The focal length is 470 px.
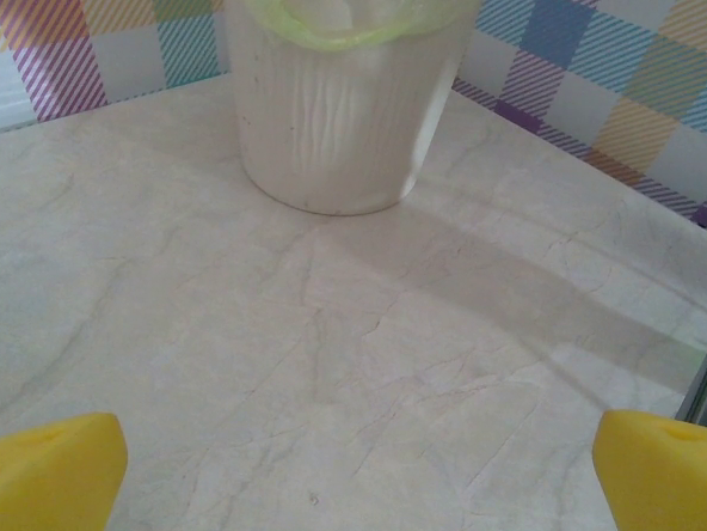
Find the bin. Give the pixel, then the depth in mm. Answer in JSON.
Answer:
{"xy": [339, 115], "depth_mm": 413}

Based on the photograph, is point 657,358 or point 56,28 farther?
point 56,28

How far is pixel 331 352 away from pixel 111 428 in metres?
0.314

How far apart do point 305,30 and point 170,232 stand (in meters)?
0.236

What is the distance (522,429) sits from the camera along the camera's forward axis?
374 millimetres

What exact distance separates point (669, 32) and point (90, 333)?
29.69 inches

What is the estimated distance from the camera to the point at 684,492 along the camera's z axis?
0.230 ft

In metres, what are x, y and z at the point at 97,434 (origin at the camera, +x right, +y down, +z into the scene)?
(-0.046, 0.031, 0.085)

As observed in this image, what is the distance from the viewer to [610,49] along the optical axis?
0.654 metres

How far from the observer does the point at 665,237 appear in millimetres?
576

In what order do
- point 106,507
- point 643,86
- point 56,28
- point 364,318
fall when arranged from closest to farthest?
1. point 106,507
2. point 364,318
3. point 56,28
4. point 643,86

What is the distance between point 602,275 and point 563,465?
237 millimetres

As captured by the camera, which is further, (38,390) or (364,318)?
(364,318)

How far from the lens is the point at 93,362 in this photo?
363 mm

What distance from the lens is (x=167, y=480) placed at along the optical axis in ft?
1.030

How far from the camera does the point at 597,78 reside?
68.3cm

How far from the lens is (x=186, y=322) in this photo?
39.9cm

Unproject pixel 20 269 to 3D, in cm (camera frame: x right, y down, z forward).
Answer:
(-29.5, 0.4, 41.2)
